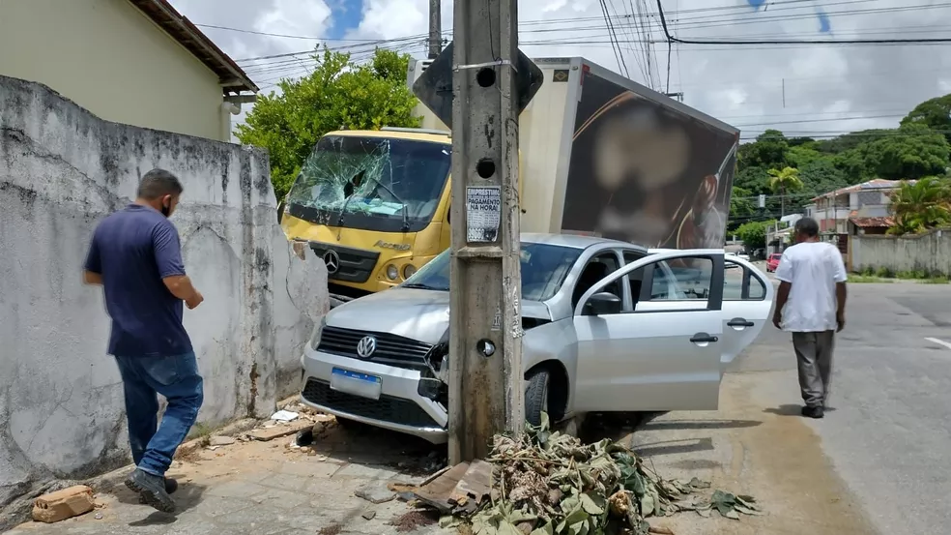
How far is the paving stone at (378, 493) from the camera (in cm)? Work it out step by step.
Endpoints: (354, 492), (396, 496)
Actual size ~ 26.3 cm
Size in pixels = sqrt((396 - 354)**2 + (496 - 492)**2) = 42 px
Focal length ~ 760 px
Depth = focal length * actual size / size in pixels = 760 * 26.3 / 42 = 475.9 cm
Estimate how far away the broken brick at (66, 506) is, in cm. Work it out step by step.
Endpoints: (31, 513), (93, 495)
Actual size ~ 33.9 cm
Size in pixels = sqrt((93 - 31)**2 + (513 - 495)**2) = 65 px
Depth = focal length * actual size / size in pixels = 760 * 33.9 / 65 = 396.4 cm
